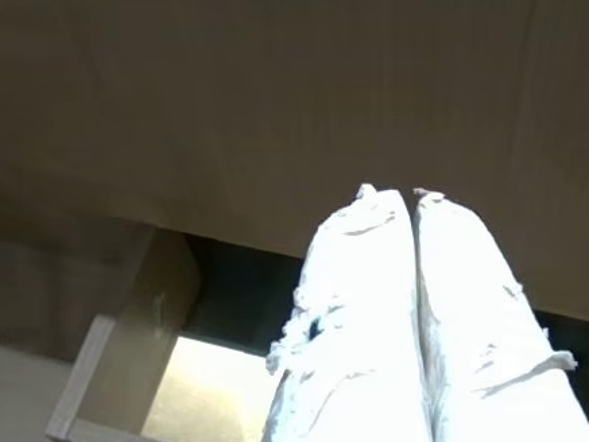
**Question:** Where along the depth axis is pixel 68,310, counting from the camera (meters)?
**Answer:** It's about 0.778 m away.

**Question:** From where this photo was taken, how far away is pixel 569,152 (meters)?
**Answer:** The depth is 0.404 m.

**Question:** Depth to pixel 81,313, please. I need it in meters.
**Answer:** Maybe 0.775 m.

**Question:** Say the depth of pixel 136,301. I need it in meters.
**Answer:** It's 0.675 m away.

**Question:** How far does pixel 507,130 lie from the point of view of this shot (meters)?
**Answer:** The camera is 0.405 m from pixel 507,130.

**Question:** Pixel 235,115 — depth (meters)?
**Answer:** Depth: 0.462 m.

